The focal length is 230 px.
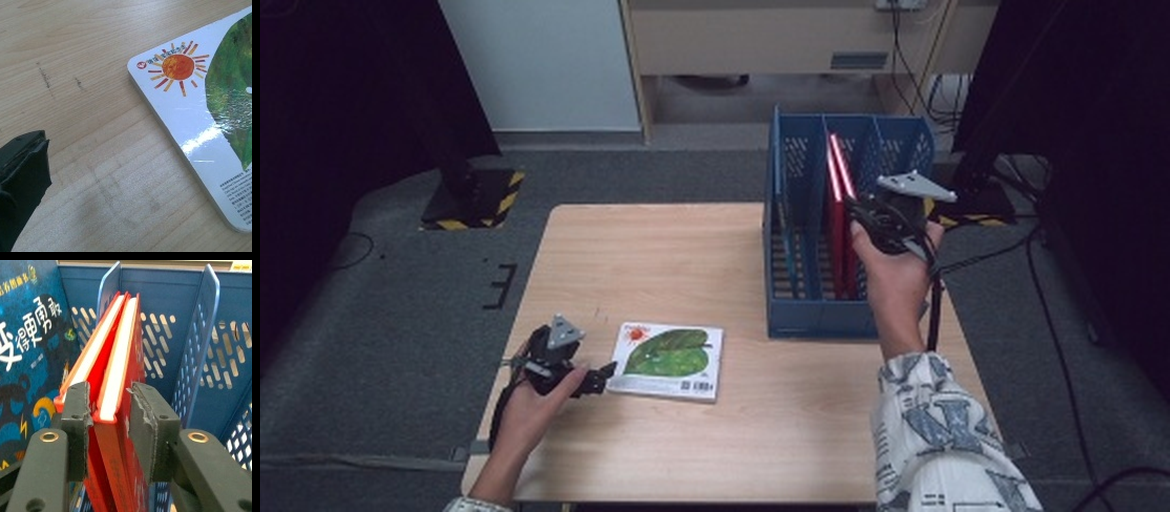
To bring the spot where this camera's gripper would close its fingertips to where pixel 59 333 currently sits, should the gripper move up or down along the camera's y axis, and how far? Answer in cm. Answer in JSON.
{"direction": "up", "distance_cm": 6.5}

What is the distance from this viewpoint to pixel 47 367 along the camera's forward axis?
0.224 m

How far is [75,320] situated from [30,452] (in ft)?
0.803

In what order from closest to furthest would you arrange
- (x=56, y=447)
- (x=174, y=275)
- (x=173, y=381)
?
(x=56, y=447), (x=174, y=275), (x=173, y=381)

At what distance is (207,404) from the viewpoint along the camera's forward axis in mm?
323

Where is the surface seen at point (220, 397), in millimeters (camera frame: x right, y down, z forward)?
(118, 15, 313)

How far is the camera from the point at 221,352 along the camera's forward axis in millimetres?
276

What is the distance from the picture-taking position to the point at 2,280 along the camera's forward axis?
0.162 meters

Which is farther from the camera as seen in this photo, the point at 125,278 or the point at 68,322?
the point at 68,322

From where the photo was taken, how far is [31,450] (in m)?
0.058

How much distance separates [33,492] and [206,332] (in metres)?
0.163

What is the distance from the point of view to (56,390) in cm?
24.2

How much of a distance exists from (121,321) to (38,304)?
84 millimetres

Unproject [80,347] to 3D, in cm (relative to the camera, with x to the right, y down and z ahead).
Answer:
(-6.2, -5.1, 30.0)

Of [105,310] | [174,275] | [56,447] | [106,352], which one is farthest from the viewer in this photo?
[174,275]

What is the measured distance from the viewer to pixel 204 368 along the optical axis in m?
0.292

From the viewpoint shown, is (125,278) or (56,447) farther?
(125,278)

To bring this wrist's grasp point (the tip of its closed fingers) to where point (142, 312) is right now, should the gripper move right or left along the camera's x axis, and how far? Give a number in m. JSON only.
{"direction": "right", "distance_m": 0.027}

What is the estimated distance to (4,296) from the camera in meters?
0.165

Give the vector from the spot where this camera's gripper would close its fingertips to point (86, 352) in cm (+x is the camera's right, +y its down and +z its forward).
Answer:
(-1.4, -2.6, 2.2)

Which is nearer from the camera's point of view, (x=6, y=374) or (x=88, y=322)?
(x=6, y=374)

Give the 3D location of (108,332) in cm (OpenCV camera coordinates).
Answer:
(-1.3, -4.0, 16.7)

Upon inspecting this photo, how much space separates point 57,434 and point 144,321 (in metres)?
0.225

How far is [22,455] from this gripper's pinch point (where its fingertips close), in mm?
123

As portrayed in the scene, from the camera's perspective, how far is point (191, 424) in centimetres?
34.8

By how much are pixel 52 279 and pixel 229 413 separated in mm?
276
